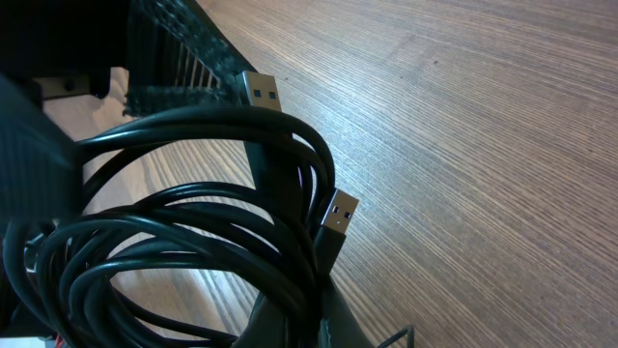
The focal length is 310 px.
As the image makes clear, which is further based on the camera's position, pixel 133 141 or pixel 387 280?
pixel 387 280

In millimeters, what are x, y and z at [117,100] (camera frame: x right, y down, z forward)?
(-334, -130, 550)

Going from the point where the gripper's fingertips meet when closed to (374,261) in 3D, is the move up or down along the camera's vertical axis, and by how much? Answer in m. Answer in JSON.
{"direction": "down", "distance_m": 0.037}

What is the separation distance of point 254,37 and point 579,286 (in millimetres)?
447

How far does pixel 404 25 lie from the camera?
34.4 centimetres

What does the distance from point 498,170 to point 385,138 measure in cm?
9.7

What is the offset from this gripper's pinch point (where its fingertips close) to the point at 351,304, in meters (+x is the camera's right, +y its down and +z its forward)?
(0.037, 0.070, 0.155)

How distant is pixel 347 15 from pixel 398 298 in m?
0.328

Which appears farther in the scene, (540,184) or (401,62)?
(401,62)

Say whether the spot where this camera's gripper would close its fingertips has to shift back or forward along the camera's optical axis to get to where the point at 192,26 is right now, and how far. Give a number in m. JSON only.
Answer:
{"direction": "forward", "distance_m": 0.033}

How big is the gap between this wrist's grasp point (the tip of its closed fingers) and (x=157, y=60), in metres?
0.118

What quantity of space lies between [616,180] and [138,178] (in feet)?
1.631

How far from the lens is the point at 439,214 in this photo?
25.0cm

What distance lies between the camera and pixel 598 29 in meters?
0.256

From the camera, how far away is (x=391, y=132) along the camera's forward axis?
297 mm

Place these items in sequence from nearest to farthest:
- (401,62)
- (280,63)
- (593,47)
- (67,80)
(67,80) → (593,47) → (401,62) → (280,63)

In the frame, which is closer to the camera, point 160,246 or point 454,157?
point 160,246

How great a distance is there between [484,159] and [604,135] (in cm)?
7.9

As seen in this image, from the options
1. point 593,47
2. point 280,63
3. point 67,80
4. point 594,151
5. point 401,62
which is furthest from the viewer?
point 280,63

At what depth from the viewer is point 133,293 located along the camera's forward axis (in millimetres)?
352

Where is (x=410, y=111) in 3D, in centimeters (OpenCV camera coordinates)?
(10.0, -5.9, 29.8)

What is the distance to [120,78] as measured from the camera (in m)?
0.579

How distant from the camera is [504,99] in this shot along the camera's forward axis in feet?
0.870

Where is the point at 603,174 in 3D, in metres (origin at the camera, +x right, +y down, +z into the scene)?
(0.207, 0.001, 0.215)

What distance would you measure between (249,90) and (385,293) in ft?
0.638

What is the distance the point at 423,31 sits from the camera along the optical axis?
0.330m

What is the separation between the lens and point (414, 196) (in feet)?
0.866
